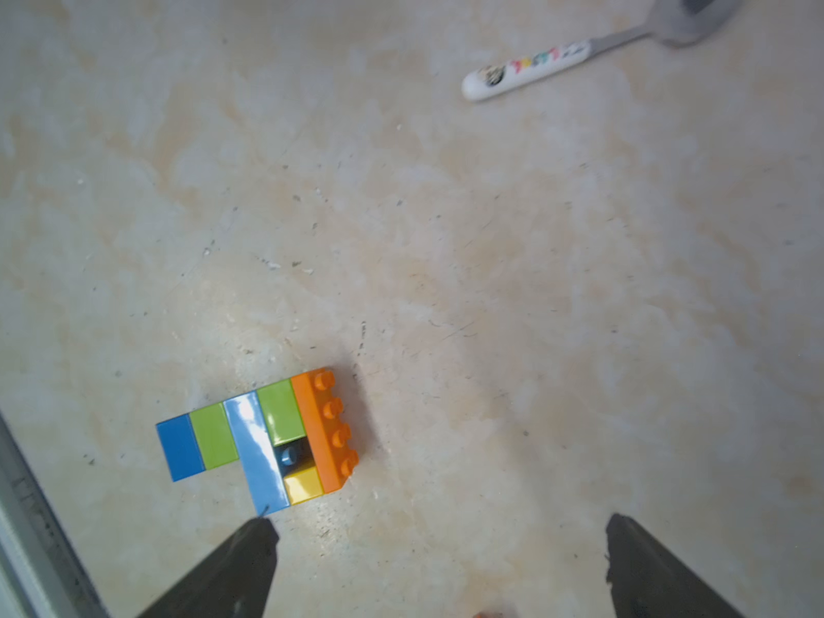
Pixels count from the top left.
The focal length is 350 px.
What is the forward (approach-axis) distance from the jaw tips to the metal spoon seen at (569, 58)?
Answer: Approximately 19.9 cm.
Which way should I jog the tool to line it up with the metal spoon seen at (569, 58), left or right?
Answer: The answer is right.
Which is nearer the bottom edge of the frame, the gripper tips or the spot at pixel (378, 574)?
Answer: The spot at pixel (378, 574) is nearer the bottom of the frame than the gripper tips.
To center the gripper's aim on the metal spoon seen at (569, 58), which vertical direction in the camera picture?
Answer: Go up to aim at the metal spoon seen at (569, 58).
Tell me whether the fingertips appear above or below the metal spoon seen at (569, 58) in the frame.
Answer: In the frame, the fingertips are below the metal spoon seen at (569, 58).
